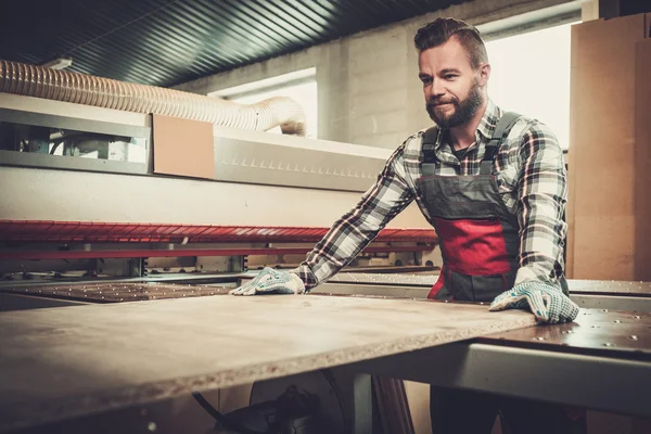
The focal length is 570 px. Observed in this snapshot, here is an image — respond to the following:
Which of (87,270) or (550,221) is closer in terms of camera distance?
(550,221)

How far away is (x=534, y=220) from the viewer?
1.36m

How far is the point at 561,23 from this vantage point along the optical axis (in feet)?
14.1

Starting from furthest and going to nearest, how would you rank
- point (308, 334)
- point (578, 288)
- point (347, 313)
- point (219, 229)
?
1. point (219, 229)
2. point (578, 288)
3. point (347, 313)
4. point (308, 334)

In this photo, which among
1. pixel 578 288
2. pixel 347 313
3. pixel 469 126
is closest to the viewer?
pixel 347 313

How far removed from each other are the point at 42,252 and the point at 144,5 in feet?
10.7

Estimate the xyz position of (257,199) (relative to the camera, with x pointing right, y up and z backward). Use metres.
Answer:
(-0.35, 0.09, -2.96)

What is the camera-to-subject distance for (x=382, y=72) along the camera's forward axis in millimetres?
5133

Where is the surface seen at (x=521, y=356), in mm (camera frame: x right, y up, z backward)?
(305, -217, -894)

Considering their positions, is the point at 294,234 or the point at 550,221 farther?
the point at 294,234

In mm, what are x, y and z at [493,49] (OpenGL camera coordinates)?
(1375, 1375, -4707)

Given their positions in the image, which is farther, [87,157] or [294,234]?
[294,234]

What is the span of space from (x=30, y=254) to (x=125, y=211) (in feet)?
1.40

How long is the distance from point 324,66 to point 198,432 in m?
4.27

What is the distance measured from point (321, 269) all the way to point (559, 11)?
11.5 feet

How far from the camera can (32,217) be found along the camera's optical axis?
2260 mm

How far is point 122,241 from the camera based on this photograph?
8.26 ft

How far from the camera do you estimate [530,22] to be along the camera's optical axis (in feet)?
14.6

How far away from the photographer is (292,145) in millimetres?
3102

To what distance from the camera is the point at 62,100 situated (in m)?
2.57

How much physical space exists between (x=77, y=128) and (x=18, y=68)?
0.42 m

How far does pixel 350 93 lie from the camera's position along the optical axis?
5.32 meters

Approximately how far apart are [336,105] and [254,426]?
14.0 feet
